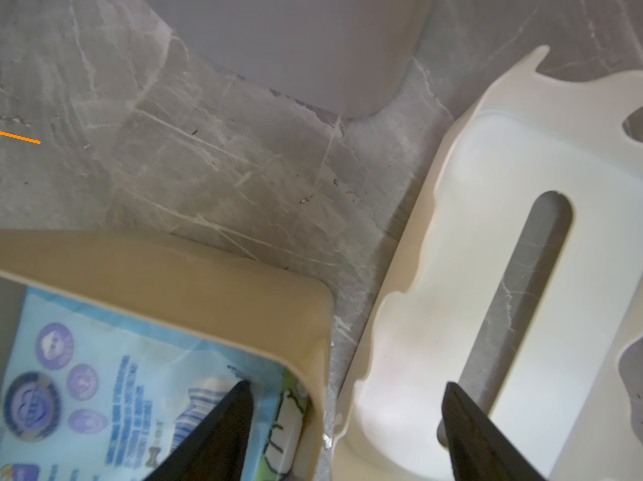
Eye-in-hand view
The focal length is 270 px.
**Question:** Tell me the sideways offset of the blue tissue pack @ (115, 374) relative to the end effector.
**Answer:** 7.8 cm left.

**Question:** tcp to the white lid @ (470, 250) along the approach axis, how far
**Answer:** 6.6 cm.

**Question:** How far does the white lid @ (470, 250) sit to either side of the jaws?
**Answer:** 6.8 cm right.

